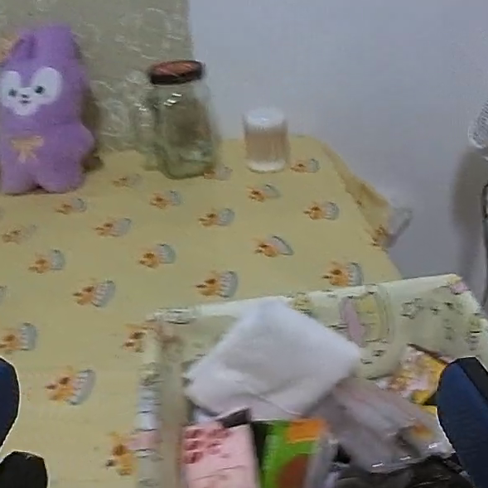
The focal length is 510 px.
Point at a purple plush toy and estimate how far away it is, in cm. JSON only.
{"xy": [42, 105], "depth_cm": 61.9}
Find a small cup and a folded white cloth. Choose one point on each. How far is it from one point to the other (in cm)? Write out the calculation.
Small cup: at (266, 138), depth: about 64.7 cm
Folded white cloth: at (272, 362), depth: about 27.9 cm
Offset in the image plane: about 18.3 cm
Depth offset = 64.7 - 27.9 = 36.8 cm
Total distance = sqrt(offset in the image plane^2 + depth offset^2) = sqrt(18.3^2 + 36.8^2) = 41.1 cm
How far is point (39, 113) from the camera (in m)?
0.619
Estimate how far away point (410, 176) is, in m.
0.830
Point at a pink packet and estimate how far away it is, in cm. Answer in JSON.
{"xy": [223, 486], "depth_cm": 23.8}
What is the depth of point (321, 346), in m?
0.275
